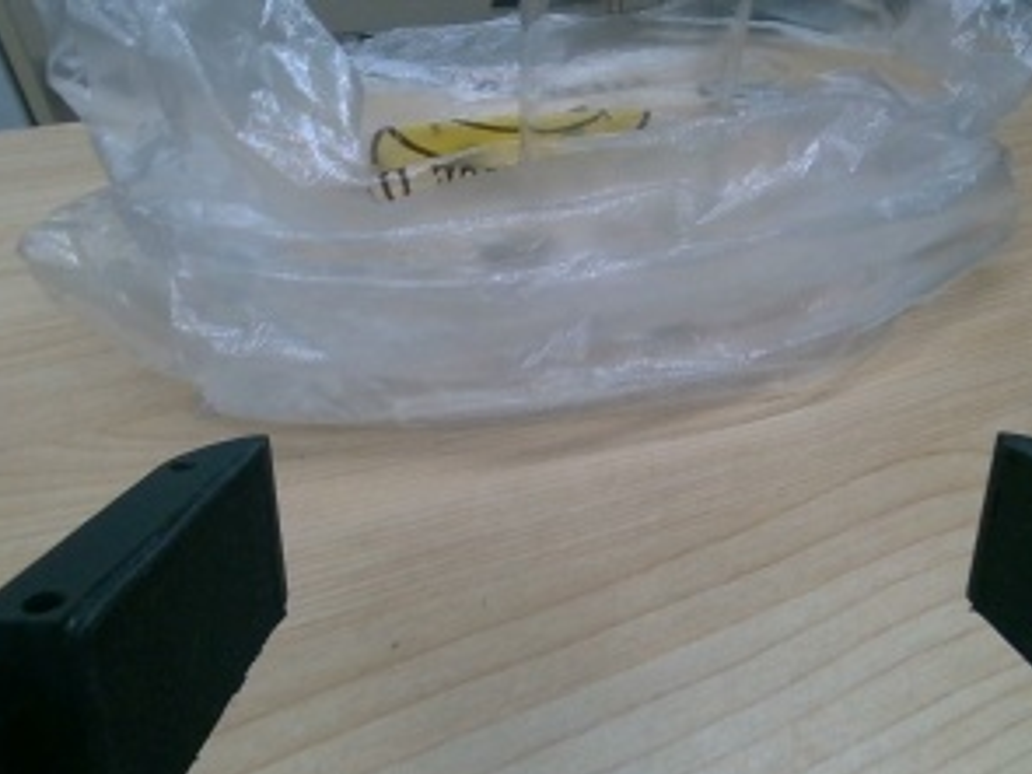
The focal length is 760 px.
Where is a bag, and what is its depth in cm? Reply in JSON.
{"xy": [536, 229], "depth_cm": 19.2}
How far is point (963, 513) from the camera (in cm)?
20.6
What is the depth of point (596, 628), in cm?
17.6
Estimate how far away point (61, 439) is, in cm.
21.3
